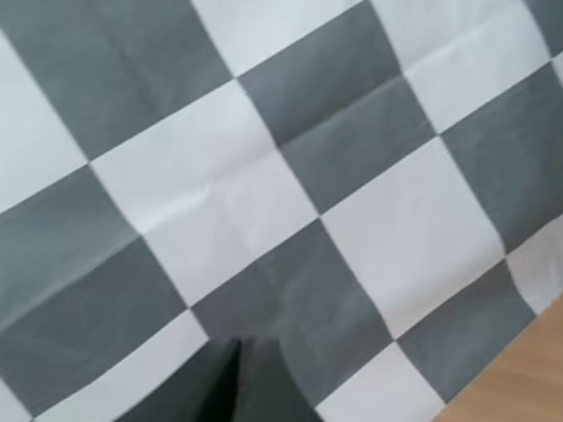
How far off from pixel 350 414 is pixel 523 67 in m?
0.414

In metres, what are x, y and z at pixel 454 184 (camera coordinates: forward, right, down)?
(0.630, 0.182, -0.028)

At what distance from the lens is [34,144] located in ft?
1.603

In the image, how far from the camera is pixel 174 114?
1.759 ft

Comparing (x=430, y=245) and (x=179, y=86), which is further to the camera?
(x=430, y=245)

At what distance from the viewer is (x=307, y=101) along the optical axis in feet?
1.908

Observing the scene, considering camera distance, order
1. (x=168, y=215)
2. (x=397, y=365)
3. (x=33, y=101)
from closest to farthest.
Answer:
(x=33, y=101), (x=168, y=215), (x=397, y=365)

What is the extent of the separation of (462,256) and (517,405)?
16.0 centimetres

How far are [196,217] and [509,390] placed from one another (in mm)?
349

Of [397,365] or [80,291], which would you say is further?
[397,365]

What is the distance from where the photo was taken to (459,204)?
63.1 cm

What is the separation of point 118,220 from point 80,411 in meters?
0.160

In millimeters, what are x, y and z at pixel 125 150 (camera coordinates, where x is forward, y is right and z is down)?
(519, -131, -50)

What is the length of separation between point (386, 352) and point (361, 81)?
10.65 inches

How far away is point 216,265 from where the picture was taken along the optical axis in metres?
0.553

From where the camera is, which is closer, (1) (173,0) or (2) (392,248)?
(1) (173,0)

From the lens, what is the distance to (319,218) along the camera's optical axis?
1.932 feet

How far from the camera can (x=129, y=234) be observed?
20.52 inches

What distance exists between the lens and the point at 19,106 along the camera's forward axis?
485 mm

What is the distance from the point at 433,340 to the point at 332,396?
12.4cm

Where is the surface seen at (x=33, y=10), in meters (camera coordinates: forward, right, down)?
(0.492, -0.194, -0.157)

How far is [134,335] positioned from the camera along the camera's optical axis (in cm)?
51.6

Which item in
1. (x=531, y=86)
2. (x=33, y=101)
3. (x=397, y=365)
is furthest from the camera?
(x=531, y=86)
